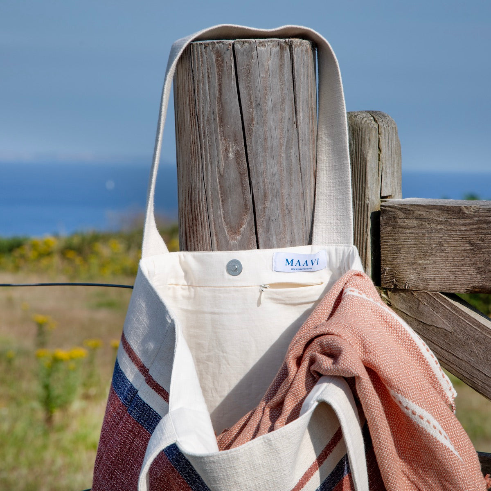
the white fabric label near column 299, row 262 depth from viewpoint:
88.7 cm
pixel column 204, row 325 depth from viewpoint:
89.0 cm
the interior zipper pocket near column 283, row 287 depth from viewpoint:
89.8 cm
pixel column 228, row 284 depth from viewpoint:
87.8 cm
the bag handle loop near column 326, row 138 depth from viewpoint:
91.8 cm
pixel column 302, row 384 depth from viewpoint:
78.7 cm
